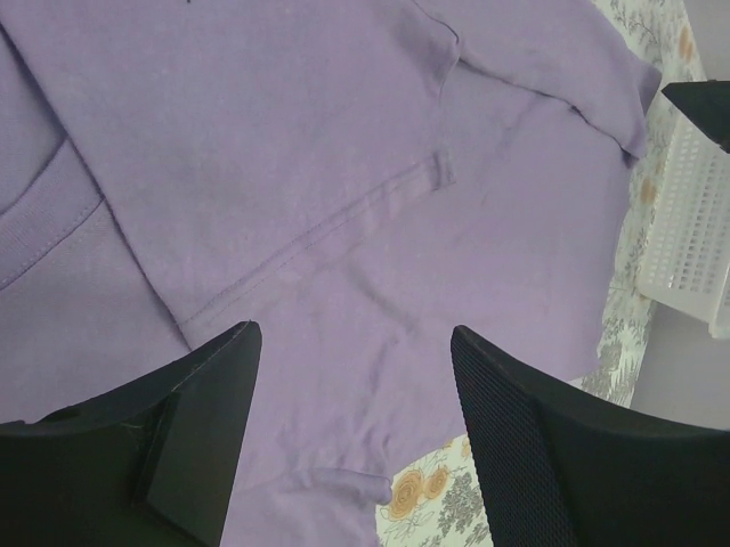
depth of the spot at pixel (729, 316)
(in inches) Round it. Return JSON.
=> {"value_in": 22}
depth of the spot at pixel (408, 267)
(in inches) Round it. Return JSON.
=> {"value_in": 11}
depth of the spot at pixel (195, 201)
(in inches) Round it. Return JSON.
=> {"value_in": 7}
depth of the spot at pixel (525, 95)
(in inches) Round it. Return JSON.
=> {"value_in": 14}
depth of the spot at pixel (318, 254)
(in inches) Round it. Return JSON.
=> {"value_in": 9}
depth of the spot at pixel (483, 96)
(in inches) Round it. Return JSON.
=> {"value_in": 12}
